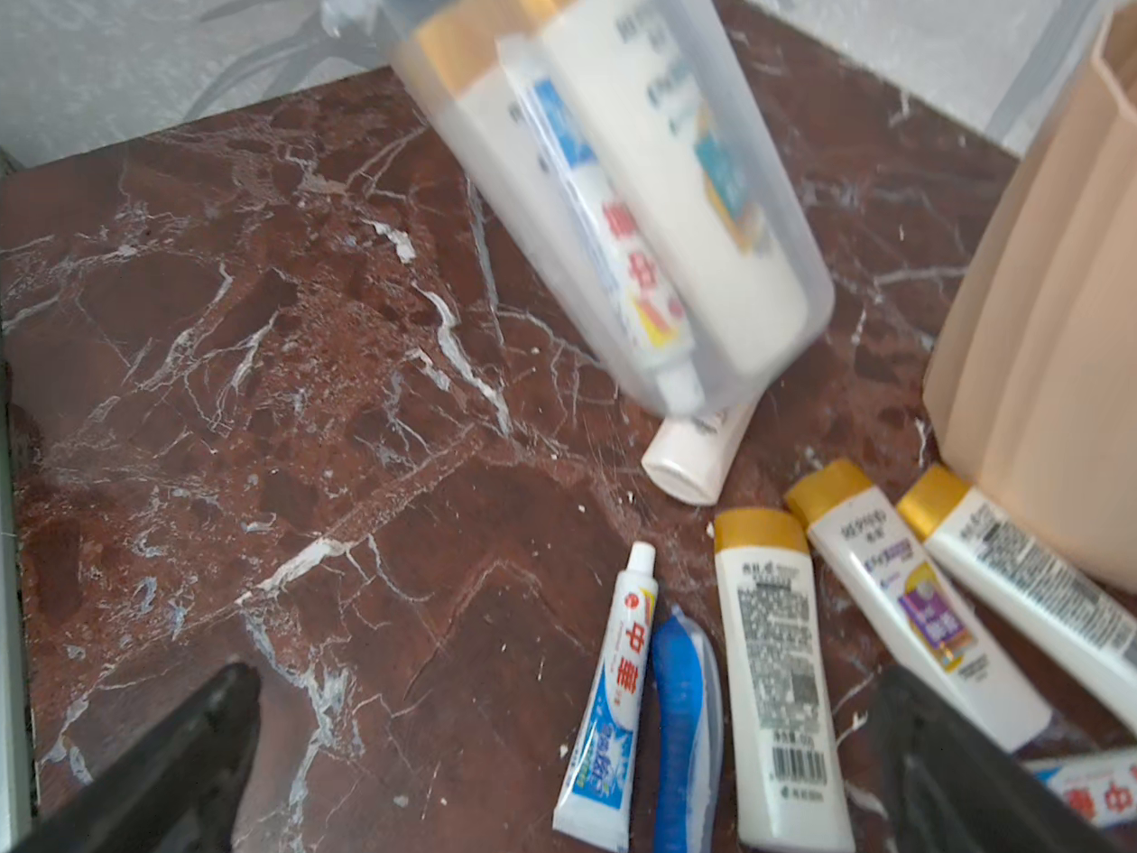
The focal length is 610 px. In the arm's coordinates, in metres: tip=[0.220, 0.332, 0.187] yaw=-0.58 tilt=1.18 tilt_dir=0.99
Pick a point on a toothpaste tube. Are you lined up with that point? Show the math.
Toothpaste tube: at (593, 811)
Going straight down, the gripper lands at: (560, 817)
Error right in the image ≈ 0.013 m
Error up in the image ≈ 0.002 m
Image right, in the arm's axes = (cos(yaw), sin(yaw)) = (cos(-0.58), sin(-0.58)) = (0.836, -0.548)
Image up, in the arm's axes = (-sin(yaw), cos(yaw)) = (0.548, 0.836)
Move = error right × image right + error up × image up = 0.013 × (0.836, -0.548) + 0.002 × (0.548, 0.836) = (0.012, -0.005) m
New position = tip + move = (0.220, 0.332) + (0.012, -0.005) = (0.232, 0.327) m
Length of the move = √(0.012² + (-0.005)²) = 0.013 m
Lined up (within 0.02 m)? 0.013 < 0.02, so yes
